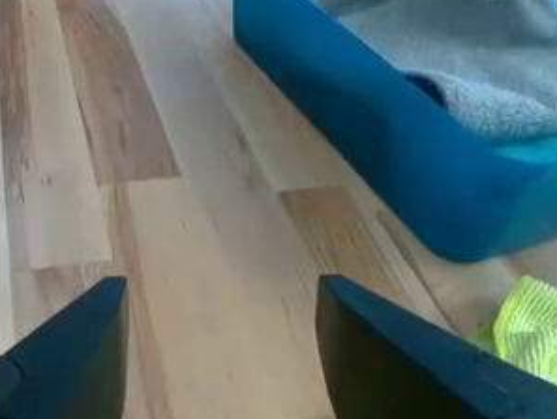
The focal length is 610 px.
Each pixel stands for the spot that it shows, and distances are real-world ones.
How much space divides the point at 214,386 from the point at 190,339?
0.022m

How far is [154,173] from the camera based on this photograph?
0.304 m

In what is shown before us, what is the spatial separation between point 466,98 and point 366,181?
0.062 meters

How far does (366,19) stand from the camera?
0.388 m

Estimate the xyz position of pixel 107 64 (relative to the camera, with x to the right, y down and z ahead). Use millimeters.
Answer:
(-108, -92, 370)

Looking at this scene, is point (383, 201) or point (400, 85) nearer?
point (400, 85)

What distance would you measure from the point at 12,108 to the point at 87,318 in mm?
277

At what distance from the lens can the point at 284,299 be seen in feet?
0.858

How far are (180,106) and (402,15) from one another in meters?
0.153

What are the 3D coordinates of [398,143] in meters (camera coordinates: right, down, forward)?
(0.055, -0.031, 0.299)

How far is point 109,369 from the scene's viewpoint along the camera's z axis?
82 millimetres

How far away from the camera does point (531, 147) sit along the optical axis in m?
0.353

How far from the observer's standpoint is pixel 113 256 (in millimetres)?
258

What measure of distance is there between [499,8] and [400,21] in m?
0.063

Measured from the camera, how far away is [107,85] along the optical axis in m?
0.354

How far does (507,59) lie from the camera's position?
14.88 inches

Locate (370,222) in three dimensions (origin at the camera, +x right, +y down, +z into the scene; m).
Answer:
(0.043, 0.006, 0.308)

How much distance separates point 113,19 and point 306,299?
26.2 cm

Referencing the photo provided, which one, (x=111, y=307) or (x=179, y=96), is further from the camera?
(x=179, y=96)

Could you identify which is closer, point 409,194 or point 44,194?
point 44,194

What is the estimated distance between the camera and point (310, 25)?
13.22 inches

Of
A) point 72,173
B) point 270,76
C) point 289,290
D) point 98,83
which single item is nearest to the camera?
point 289,290

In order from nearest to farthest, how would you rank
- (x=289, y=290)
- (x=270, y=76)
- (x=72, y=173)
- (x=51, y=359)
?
1. (x=51, y=359)
2. (x=289, y=290)
3. (x=72, y=173)
4. (x=270, y=76)
